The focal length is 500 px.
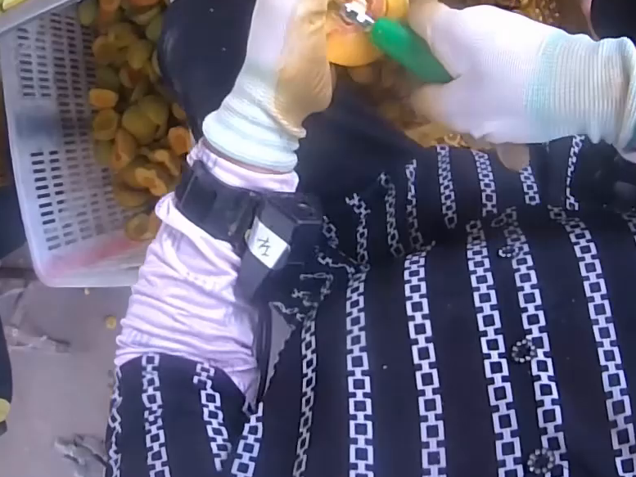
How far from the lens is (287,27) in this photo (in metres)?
0.24

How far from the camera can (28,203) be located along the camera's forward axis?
2.288ft

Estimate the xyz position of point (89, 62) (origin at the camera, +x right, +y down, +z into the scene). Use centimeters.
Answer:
(-44.4, -32.6, 85.1)

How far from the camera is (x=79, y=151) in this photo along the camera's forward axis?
83.3 cm

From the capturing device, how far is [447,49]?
22.9cm

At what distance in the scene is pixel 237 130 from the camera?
10.69 inches

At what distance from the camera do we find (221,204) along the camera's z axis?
28.2cm

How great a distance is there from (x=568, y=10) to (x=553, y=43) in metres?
0.36

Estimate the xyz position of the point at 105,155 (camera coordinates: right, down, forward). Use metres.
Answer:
(-0.395, -0.144, 0.865)

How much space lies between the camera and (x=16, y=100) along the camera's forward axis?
0.68m

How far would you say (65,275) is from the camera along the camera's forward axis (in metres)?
0.72

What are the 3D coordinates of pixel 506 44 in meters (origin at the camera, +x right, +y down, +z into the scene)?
(0.088, -0.087, 0.208)

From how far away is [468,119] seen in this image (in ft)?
0.76
